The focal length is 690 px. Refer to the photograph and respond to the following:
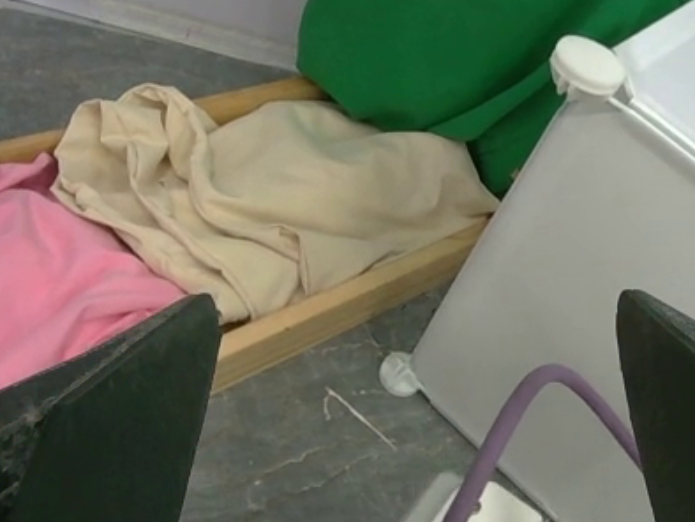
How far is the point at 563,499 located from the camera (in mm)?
483

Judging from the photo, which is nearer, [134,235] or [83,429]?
[83,429]

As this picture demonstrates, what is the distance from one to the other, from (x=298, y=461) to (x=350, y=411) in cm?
5.4

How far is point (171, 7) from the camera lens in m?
0.73

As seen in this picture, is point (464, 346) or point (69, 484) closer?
point (69, 484)

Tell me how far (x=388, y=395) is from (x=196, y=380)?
0.41 m

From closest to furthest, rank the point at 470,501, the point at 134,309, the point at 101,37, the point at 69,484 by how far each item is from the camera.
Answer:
the point at 69,484
the point at 470,501
the point at 134,309
the point at 101,37

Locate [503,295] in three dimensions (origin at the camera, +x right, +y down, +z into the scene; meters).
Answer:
(0.097, 0.021, 0.423)

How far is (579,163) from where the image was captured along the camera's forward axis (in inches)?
13.25

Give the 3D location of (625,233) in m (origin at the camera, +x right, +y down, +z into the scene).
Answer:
(0.142, -0.014, 0.338)

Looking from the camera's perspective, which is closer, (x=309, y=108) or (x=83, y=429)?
(x=83, y=429)

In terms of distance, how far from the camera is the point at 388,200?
1.869 feet

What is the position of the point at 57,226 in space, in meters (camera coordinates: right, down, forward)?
(-0.199, -0.025, 0.498)

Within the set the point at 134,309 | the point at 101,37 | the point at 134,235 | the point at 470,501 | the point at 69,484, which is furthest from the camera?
the point at 101,37

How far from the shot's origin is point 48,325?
436 mm

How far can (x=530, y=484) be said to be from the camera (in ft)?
1.64

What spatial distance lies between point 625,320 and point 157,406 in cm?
8.9

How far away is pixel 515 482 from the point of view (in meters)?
0.51

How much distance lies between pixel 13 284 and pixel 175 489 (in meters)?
0.38

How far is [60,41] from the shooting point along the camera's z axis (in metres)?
0.69

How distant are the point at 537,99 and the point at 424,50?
10.1cm

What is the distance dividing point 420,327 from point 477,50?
9.17 inches

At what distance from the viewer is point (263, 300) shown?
50.3 cm
